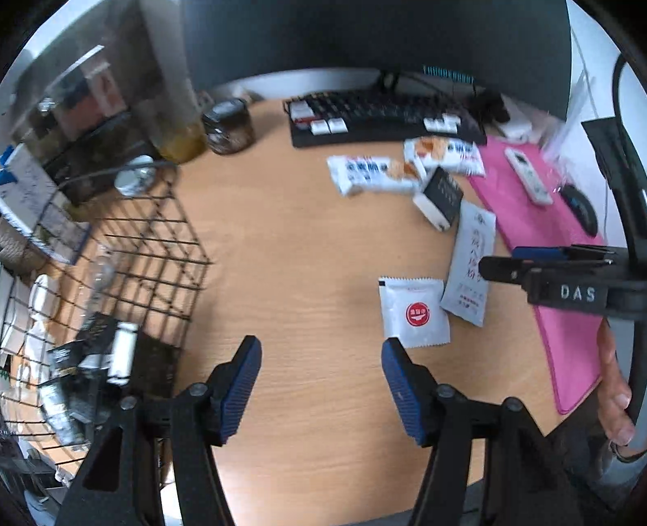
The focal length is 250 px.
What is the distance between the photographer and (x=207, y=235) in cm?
24.0

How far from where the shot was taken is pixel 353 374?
18.0cm

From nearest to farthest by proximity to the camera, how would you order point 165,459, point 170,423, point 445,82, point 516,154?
point 170,423 < point 165,459 < point 516,154 < point 445,82

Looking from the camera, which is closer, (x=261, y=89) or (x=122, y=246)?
(x=122, y=246)

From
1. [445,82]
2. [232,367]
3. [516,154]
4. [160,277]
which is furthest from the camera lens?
[445,82]

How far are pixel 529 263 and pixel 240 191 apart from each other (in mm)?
279

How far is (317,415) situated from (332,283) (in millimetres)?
111

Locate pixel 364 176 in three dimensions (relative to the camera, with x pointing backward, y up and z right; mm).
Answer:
(-238, 87, 41)

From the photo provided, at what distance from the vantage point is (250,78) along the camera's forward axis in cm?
18.7

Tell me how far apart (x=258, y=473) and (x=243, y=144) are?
35.9 centimetres

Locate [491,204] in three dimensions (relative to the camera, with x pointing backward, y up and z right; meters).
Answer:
(-0.259, 0.077, 0.211)

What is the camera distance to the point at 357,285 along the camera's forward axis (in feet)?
0.703

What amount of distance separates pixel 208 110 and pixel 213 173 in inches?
3.47

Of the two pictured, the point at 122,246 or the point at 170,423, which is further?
the point at 122,246

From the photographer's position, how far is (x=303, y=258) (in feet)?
0.743

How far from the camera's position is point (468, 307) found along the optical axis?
19.4 centimetres

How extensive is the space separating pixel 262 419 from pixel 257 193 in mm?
224

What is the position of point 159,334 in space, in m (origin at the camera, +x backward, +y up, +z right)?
(-0.192, -0.065, -0.154)

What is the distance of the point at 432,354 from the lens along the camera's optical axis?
0.185 meters

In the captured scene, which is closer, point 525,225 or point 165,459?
point 165,459

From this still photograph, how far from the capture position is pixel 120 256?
0.755 feet

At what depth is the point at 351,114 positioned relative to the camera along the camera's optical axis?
0.972ft

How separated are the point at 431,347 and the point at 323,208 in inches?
6.64
